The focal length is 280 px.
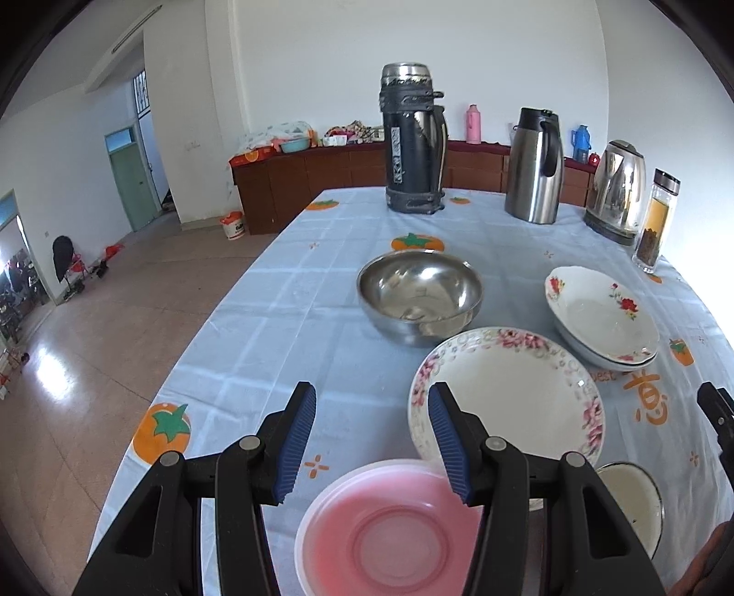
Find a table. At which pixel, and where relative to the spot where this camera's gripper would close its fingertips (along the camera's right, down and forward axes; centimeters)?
[285,294], offset (-11.8, -6.5, 25.1)

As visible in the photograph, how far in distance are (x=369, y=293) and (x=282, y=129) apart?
2672 mm

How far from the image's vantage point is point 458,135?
79.85 inches

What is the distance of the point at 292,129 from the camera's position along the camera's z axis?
2157 mm

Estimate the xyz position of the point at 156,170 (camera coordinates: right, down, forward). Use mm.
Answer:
(-4359, -2968, 3944)

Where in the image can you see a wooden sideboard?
(321, 179)

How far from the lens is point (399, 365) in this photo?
27.3 cm

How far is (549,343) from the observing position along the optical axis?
0.233 meters

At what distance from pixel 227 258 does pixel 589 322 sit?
8.815ft

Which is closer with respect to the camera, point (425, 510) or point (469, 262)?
point (425, 510)

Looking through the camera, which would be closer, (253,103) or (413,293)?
(413,293)

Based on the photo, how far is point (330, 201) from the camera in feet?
2.241

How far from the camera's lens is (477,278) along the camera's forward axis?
10.75 inches

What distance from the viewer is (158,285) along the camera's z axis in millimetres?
2174

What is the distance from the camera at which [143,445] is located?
205 millimetres

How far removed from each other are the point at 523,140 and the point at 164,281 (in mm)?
2942

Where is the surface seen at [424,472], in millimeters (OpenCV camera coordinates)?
(32, 92, 145)

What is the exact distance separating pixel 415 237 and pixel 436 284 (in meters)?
0.204

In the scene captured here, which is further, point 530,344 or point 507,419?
point 530,344
